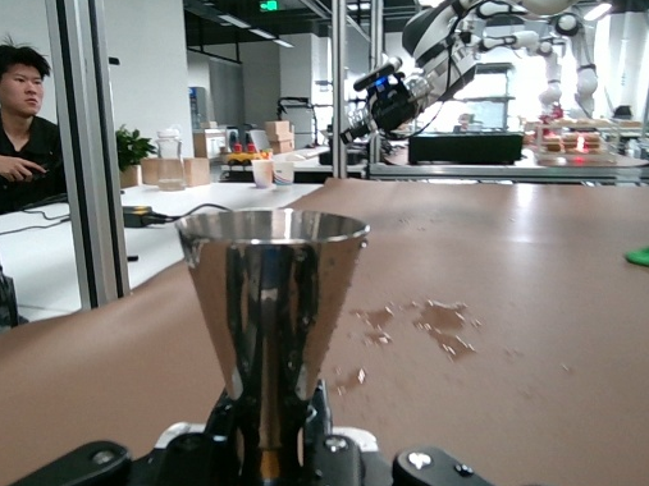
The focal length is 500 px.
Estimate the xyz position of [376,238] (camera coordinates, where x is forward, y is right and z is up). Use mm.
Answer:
(870, 90, 8)

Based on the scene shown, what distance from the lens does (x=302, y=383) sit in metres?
0.118

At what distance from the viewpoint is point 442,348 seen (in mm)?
456

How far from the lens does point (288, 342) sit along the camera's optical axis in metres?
0.110

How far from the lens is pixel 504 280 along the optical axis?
0.643 m

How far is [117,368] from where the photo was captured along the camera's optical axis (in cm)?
41.2

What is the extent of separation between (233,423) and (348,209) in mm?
1029

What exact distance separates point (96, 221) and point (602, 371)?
486mm

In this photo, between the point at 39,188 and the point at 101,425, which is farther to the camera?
the point at 39,188

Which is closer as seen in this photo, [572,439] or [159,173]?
[572,439]

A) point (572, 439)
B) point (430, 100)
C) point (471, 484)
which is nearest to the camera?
point (471, 484)

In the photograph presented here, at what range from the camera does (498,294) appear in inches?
23.43

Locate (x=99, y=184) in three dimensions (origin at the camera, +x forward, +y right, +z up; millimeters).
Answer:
(495, -230, 59)

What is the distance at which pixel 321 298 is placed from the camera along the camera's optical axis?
0.356ft

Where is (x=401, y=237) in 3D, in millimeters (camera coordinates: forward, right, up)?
(879, 134, 10)

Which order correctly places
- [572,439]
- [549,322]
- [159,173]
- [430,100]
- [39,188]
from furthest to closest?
1. [159,173]
2. [39,188]
3. [430,100]
4. [549,322]
5. [572,439]

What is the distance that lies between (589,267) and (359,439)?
65.7 centimetres

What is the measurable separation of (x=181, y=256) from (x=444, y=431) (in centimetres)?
57.1

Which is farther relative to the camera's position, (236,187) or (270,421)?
(236,187)

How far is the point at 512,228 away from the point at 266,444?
89.5 cm

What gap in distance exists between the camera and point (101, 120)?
0.490m

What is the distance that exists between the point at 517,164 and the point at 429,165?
1.230ft

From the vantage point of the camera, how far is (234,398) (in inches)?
4.80
